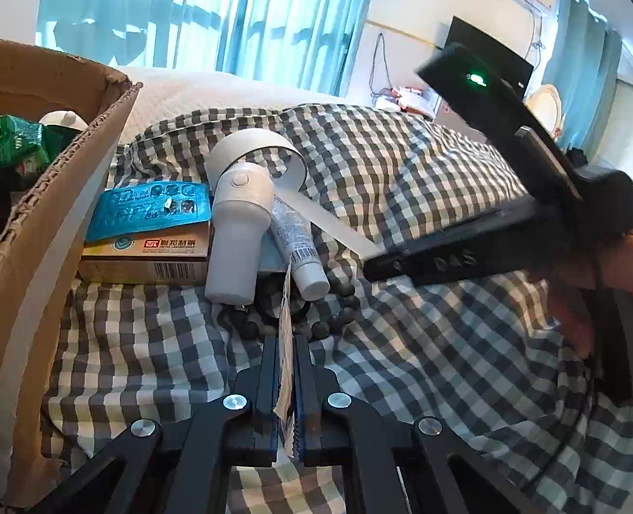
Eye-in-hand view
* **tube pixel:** (x=300, y=252)
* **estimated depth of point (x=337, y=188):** 28.0 cm.
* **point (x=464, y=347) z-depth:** 18.9 cm.
